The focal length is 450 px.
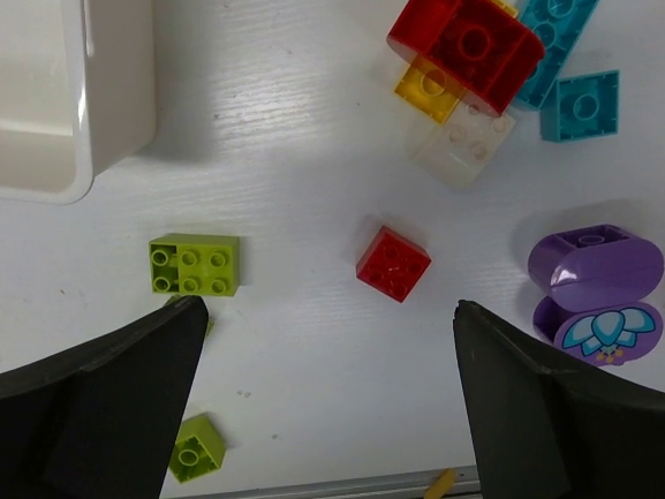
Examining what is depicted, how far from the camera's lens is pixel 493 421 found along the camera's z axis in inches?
4.15

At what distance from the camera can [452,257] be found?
0.28 meters

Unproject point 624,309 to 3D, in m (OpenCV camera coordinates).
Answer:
(0.166, 0.034, 0.251)

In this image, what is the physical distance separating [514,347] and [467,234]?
181 mm

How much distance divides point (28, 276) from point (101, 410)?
0.793 ft

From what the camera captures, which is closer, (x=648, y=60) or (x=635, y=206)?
(x=648, y=60)

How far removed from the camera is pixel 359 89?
24.8 cm

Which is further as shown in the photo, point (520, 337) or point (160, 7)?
point (160, 7)

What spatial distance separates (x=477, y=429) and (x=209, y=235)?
0.20 metres

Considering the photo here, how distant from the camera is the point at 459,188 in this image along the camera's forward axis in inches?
10.36

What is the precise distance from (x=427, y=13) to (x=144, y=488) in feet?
0.65

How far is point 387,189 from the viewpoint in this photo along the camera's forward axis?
0.866 ft

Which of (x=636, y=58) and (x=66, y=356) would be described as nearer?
(x=66, y=356)

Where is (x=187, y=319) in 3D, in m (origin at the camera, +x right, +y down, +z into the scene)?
(-0.043, 0.021, 0.135)

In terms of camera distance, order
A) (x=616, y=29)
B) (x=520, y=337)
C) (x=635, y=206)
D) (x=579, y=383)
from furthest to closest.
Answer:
(x=635, y=206) → (x=616, y=29) → (x=520, y=337) → (x=579, y=383)

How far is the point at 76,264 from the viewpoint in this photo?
280 mm

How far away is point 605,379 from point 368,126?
0.20 m

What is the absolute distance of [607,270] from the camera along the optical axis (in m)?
0.24

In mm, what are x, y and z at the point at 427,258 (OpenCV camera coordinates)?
(54, 5, 257)

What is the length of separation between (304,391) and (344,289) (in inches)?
3.11

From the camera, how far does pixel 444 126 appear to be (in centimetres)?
23.4

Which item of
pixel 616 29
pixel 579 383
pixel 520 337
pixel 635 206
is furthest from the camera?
pixel 635 206

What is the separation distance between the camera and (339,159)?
0.850 ft
